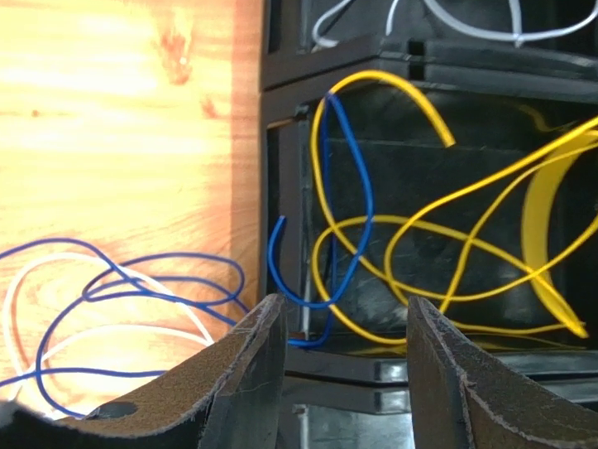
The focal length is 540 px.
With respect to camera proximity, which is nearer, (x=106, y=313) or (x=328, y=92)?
(x=328, y=92)

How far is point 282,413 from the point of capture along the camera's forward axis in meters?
0.218

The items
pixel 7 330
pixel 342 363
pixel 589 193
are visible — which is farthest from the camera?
pixel 589 193

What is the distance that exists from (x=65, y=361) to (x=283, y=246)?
11.0cm

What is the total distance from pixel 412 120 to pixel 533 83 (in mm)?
58

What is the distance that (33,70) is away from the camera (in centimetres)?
25.6

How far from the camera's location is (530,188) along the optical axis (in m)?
0.286

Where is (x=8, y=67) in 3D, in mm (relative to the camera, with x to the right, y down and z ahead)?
(-129, -70, 254)

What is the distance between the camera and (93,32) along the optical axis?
0.262 metres

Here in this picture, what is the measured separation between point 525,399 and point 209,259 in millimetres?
199

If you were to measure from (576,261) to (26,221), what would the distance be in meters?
0.268

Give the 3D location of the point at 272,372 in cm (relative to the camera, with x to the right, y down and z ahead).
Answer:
(-0.5, 3.2, 11.5)

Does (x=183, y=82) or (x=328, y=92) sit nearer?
(x=328, y=92)

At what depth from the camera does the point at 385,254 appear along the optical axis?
0.270 m

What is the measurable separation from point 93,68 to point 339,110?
12.1 cm

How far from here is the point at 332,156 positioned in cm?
27.2

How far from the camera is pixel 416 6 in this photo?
0.289 m

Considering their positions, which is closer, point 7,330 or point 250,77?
point 7,330

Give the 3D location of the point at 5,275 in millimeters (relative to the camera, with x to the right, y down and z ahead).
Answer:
(-127, 22, 244)

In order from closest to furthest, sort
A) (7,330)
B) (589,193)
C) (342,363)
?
1. (342,363)
2. (7,330)
3. (589,193)

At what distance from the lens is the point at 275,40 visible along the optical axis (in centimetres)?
24.4

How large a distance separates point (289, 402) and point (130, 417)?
0.500 feet

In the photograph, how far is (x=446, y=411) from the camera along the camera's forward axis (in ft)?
0.271
